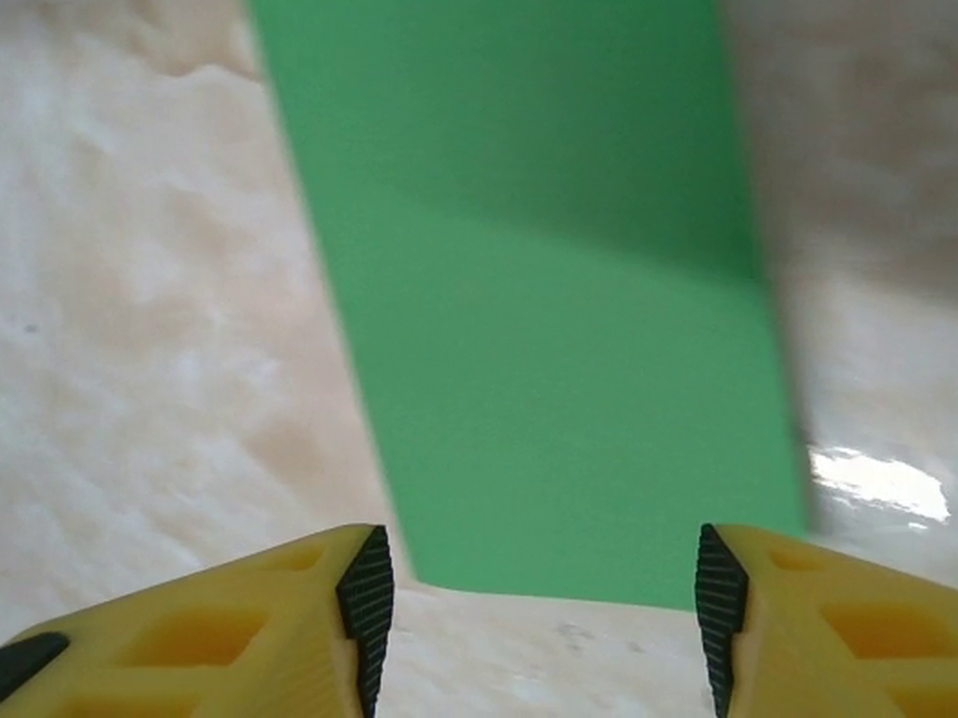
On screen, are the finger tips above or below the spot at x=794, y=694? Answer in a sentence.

In the photo, the finger tips are above the spot at x=794, y=694.

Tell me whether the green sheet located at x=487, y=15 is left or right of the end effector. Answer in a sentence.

For the green sheet located at x=487, y=15, it's left.

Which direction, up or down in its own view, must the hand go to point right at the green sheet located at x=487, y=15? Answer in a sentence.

Move the hand up.

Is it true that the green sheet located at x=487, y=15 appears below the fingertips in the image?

No.

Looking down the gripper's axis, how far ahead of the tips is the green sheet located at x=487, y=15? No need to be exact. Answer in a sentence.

That'd be 9 centimetres.

